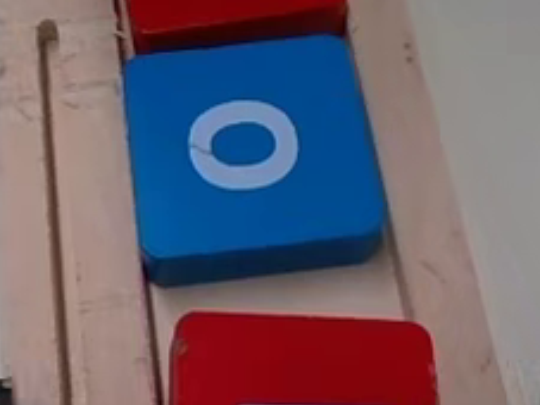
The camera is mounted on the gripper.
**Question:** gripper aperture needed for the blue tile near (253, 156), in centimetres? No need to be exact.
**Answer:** 3

